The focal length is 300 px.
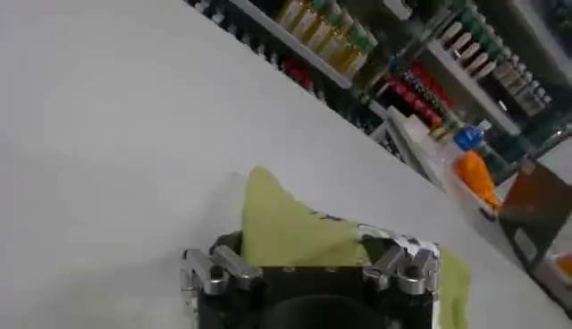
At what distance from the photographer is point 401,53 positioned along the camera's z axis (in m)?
1.18

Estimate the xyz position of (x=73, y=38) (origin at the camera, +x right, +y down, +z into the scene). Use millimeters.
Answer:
(-175, -106, 240)

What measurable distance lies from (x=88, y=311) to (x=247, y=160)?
177 mm

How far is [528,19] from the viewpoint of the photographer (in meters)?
1.32

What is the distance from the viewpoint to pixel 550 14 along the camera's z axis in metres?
1.31

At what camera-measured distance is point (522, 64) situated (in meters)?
1.43

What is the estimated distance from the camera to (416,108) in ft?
4.92

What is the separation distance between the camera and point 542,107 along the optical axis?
1573 millimetres

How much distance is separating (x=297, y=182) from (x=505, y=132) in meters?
1.86

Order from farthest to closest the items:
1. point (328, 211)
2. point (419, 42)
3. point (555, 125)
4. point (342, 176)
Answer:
point (555, 125), point (419, 42), point (342, 176), point (328, 211)

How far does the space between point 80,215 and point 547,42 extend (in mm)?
1907

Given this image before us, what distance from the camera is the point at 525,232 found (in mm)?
860

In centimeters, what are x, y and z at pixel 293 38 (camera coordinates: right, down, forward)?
(2.7, -52.1, 118.5)

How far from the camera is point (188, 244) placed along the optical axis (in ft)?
0.62

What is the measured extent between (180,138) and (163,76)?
0.08 meters

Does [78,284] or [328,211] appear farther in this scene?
[328,211]

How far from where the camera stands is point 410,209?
1.597 feet

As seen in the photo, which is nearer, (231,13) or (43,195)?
(43,195)

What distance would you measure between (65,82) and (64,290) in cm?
14.8

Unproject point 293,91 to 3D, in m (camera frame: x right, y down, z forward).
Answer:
(0.011, -0.128, 0.492)

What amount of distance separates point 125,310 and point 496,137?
6.688 feet

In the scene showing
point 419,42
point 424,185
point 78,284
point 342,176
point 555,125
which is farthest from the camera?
point 555,125
